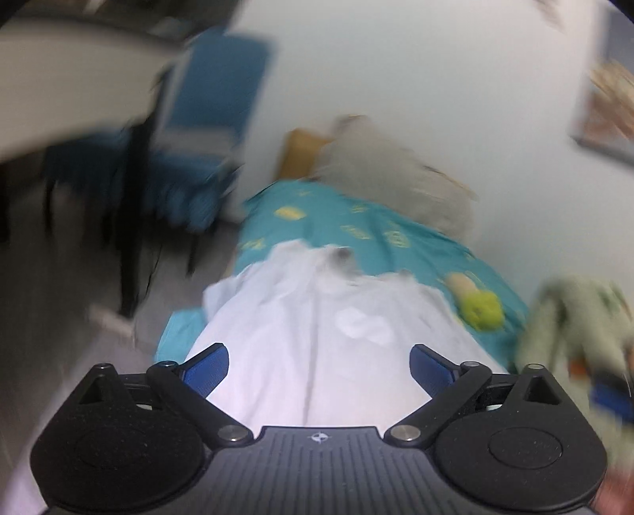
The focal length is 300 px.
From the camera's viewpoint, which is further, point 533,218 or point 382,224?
point 533,218

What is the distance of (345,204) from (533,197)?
958mm

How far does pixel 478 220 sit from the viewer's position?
140.4 centimetres

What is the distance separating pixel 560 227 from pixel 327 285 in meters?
1.142

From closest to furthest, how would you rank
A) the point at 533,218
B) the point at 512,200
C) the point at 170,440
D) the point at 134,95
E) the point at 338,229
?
the point at 170,440, the point at 134,95, the point at 338,229, the point at 533,218, the point at 512,200

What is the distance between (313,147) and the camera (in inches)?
44.41

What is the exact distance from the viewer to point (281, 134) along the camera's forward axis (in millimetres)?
1214

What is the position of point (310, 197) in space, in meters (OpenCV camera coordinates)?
(-0.031, -0.244, 0.941)

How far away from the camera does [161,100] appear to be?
519 mm

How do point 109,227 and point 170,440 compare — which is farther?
point 109,227

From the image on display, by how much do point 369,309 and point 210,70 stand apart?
1217mm

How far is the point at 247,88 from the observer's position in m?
1.068

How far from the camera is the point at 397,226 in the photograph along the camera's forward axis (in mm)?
1012

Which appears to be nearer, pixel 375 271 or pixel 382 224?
pixel 375 271

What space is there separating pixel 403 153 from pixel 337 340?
1.024m

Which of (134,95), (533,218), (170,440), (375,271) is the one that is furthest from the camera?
(533,218)

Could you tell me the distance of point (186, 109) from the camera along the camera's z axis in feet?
3.469

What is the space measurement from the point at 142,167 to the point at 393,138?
1.046 m

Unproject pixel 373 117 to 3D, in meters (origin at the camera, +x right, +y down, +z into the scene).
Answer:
(0.236, -0.686, 1.173)

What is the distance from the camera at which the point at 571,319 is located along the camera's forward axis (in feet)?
1.356

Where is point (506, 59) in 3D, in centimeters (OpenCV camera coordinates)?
(93.7, -107.0, 96.2)

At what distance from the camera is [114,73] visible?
308mm

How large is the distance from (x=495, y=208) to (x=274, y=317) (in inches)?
58.17
